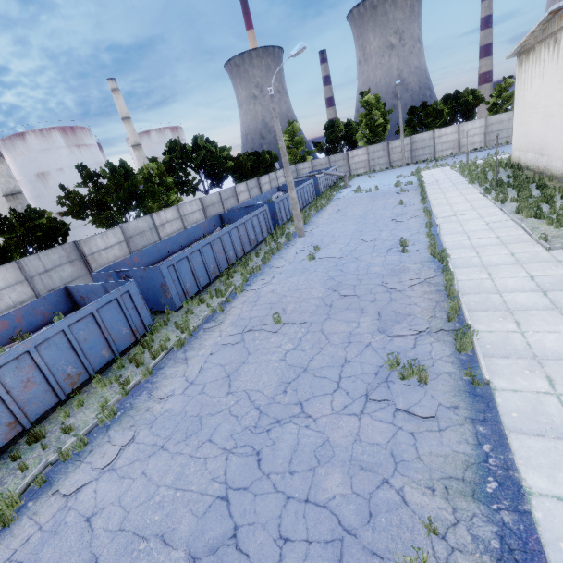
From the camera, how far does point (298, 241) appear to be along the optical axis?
19.2 meters

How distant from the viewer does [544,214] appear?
13.0 meters

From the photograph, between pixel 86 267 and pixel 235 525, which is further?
pixel 86 267

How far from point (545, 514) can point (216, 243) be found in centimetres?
1482

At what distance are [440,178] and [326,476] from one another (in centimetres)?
2919

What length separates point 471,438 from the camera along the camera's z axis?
5.17 meters

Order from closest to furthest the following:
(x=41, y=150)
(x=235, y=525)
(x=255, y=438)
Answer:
(x=235, y=525) < (x=255, y=438) < (x=41, y=150)

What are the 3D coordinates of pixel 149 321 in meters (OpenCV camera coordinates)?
(-5.23, 1.56, 11.58)

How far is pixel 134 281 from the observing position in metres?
11.1

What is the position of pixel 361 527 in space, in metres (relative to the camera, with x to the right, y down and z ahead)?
(1.14, 3.54, 4.30)

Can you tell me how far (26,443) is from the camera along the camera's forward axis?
7.43 meters

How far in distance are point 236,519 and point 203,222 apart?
19.5m

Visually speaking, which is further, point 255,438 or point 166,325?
point 166,325

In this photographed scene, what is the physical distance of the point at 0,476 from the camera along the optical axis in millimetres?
6778

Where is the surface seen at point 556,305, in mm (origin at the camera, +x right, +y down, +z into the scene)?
(7120, 622, 7820)

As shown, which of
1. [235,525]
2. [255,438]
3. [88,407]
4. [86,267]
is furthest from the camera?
[86,267]

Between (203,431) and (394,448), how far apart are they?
4.00m

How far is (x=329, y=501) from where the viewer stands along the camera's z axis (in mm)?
4759

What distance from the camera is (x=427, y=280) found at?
10589 millimetres

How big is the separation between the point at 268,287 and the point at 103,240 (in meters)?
10.9

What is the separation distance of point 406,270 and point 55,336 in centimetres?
1207

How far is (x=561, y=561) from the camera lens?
3.61 meters
